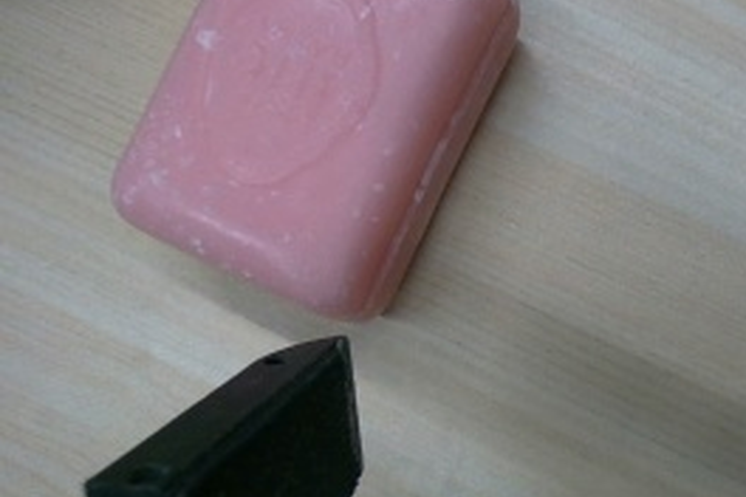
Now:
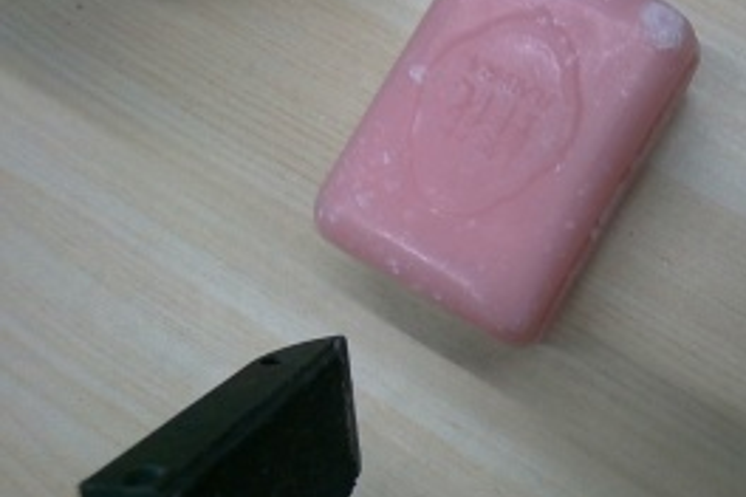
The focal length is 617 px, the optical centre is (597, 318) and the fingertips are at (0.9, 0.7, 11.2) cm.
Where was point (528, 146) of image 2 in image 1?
[327, 107]
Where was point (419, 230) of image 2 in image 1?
[219, 204]
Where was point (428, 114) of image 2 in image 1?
[219, 81]
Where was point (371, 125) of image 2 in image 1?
[161, 98]
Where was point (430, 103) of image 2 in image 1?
[221, 69]
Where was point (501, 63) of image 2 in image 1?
[293, 21]
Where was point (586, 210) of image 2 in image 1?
[396, 170]
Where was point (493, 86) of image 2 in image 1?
[285, 46]
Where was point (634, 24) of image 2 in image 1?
out of view
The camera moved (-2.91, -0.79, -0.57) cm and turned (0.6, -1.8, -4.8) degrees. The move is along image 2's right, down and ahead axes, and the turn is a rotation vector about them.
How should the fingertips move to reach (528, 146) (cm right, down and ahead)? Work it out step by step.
Match in image 1: (327, 107)
Lens distortion: small
Without the rotation = (327, 107) rotated by (-0.6, 1.8, 4.8) degrees = (369, 96)
Parallax in x = 369 - 528 = -159 px
Pixels from centre = 369 - 597 = -228 px
Depth = (focal length · move right - pixels from centre · move ahead) / parallax = (617 · (-2.91) - (-228) · (-0.57)) / (-159) = (-1795.47 - 129.96) / (-159) = -1925.43 / (-159) = 12.1 cm
Right of the camera = (x - centre x) · depth / focal length = (528 - 597) · 12.1 / 617 = -1.4 cm
Down from the camera = (y - centre y) · depth / focal length = (146 - 318) · 12.1 / 617 = -3.4 cm
From the fingertips = (right, down, depth) - fingertips = (-1.4, -3.4, 12.1) - (0.9, 0.7, 11.2) = (-2.3, -4.1, 0.9) cm
Would closing now pinch that exact spot? no
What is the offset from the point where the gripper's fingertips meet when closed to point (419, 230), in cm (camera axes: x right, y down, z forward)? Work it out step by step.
Match in image 1: (219, 204)
Lens distortion: small
Without the rotation = (219, 204) rotated by (-0.6, 1.8, 4.8) degrees = (256, 183)
Parallax in x = 256 - 419 = -163 px
Pixels from centre = 256 - 597 = -341 px
Depth = (focal length · move right - pixels from centre · move ahead) / parallax = (617 · (-2.91) - (-341) · (-0.57)) / (-163) = (-1795.47 - 194.37) / (-163) = -1989.84 / (-163) = 12.2 cm
Right of the camera = (x - centre x) · depth / focal length = (419 - 597) · 12.2 / 617 = -3.5 cm
Down from the camera = (y - centre y) · depth / focal length = (230 - 318) · 12.2 / 617 = -1.7 cm
From the fingertips = (right, down, depth) - fingertips = (-3.5, -1.7, 12.2) - (0.9, 0.7, 11.2) = (-4.4, -2.4, 1.0) cm
Would closing now pinch that exact spot? no
